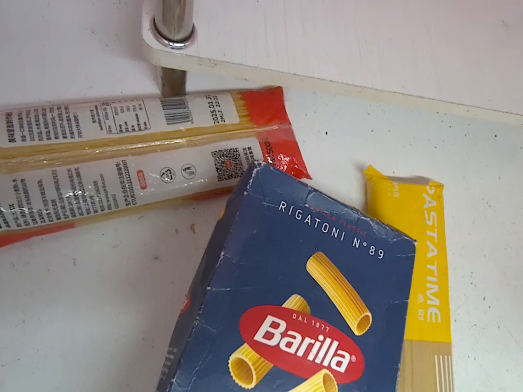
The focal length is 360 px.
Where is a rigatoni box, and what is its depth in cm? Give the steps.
Location: (287, 362)
Edges: (172, 335), (396, 382)
Span in pixels = √((396 - 172)² + (382 - 335)²) = 229 px
True span ≈ 14.6 cm
Distance = focal length · true span / span in pixels = 360 · 14.6 / 229 = 23.0 cm
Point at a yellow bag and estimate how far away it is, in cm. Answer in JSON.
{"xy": [426, 334], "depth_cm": 30.8}
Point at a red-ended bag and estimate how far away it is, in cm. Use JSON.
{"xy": [54, 169], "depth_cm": 23.6}
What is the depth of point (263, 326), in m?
0.218
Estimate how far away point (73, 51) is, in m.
0.289
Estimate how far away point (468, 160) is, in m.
0.421
